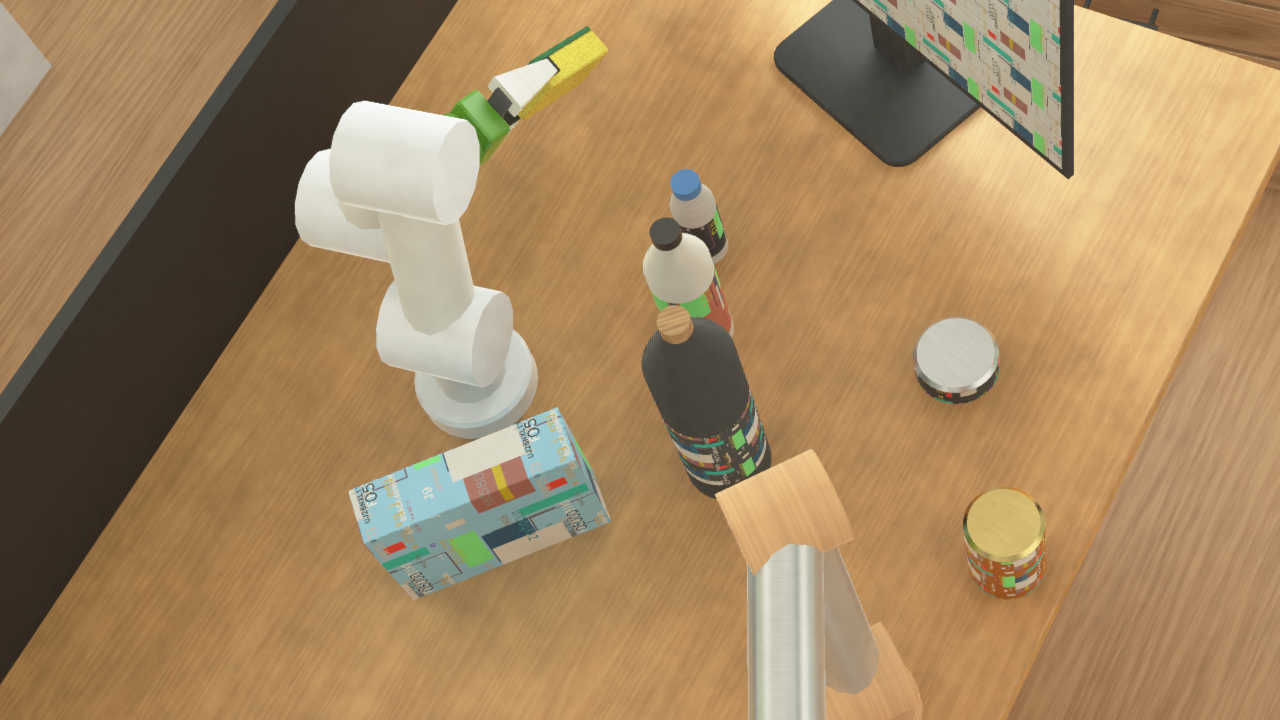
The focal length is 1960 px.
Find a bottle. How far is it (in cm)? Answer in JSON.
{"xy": [684, 274], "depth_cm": 190.5}
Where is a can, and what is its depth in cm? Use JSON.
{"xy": [956, 360], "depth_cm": 195.0}
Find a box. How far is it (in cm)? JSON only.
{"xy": [480, 505], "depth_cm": 185.9}
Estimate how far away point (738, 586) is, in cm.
192.8
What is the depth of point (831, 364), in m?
2.014
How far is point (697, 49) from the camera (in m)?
2.221
